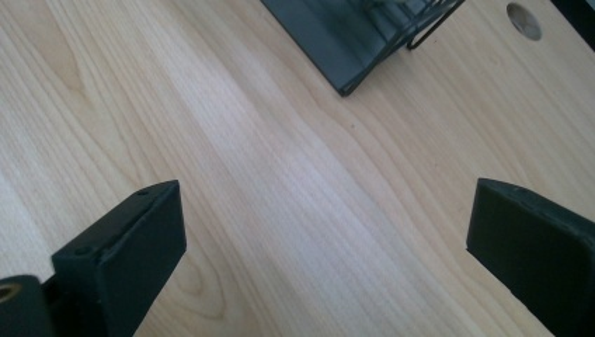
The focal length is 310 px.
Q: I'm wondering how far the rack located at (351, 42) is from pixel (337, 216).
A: 116 millimetres
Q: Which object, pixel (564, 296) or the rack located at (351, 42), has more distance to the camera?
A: The rack located at (351, 42)
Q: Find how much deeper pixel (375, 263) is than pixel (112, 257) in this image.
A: 106 millimetres
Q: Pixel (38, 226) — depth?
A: 117 millimetres
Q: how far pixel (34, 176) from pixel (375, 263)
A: 160 millimetres
